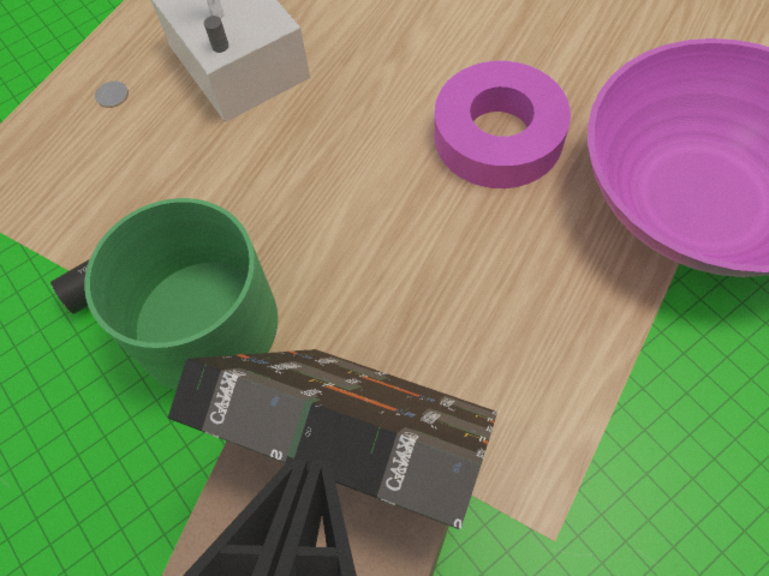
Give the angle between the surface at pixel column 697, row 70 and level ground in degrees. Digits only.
64

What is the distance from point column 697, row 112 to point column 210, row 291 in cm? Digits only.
25.6

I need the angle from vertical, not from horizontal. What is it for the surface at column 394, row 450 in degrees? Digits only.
66

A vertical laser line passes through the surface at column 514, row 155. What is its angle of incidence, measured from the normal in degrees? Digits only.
0

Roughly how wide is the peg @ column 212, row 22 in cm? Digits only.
0.9

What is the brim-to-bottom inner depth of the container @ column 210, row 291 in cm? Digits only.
5.1

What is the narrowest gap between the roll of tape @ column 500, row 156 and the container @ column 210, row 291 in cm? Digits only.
11.0

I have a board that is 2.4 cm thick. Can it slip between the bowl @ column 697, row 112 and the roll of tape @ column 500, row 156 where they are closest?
no

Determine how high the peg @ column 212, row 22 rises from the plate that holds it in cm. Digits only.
1.6

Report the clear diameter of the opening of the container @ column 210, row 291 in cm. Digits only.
6.4

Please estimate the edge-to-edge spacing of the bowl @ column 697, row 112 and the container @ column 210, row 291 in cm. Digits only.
14.9

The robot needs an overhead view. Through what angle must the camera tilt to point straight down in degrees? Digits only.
27

